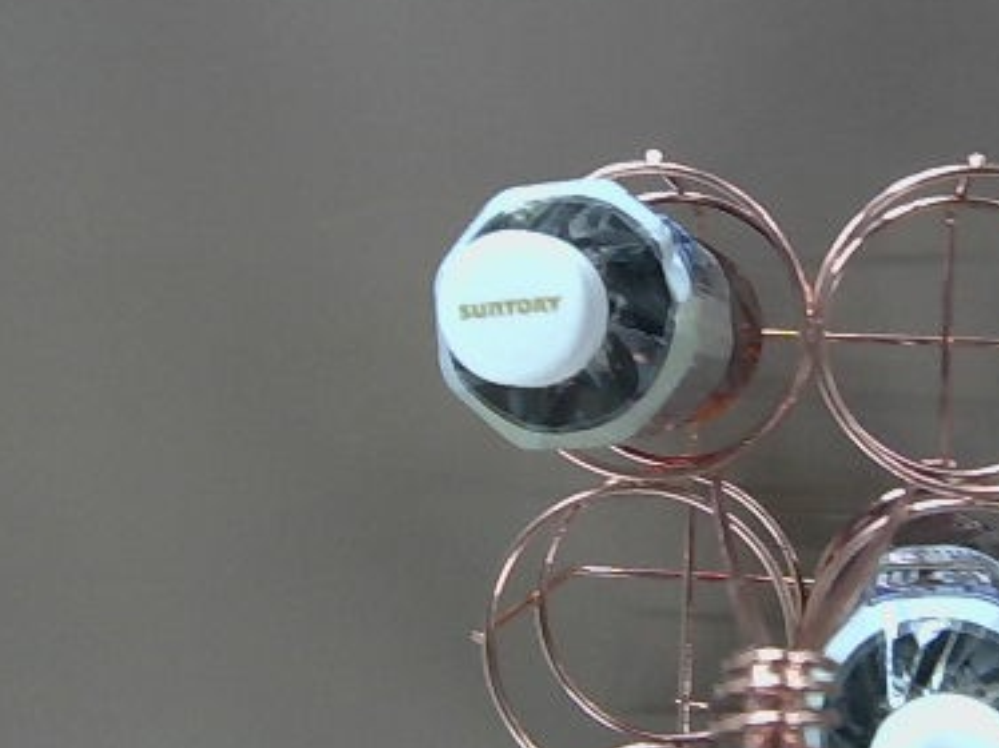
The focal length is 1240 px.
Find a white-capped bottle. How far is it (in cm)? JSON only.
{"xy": [591, 329], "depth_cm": 27.9}
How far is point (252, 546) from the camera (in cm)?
48.8
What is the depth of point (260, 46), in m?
0.481
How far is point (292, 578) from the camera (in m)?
0.488
